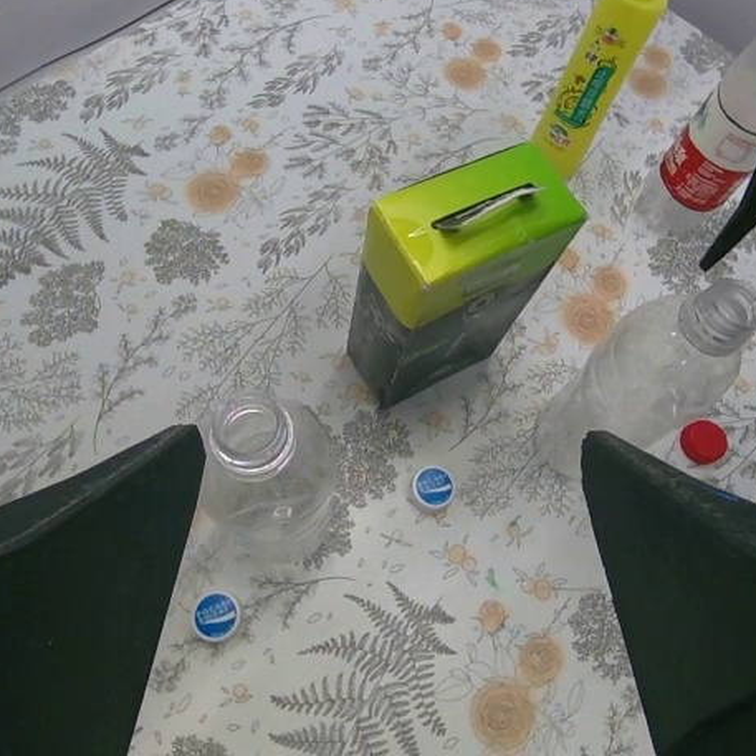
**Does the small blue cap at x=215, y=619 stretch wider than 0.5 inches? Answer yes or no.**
Yes.

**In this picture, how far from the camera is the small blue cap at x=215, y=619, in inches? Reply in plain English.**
Its depth is about 15.0 inches.

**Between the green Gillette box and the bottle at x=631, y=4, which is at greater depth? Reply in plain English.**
The bottle sits farther back.

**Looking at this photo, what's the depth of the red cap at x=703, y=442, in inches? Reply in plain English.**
Looks like 18.6 inches.

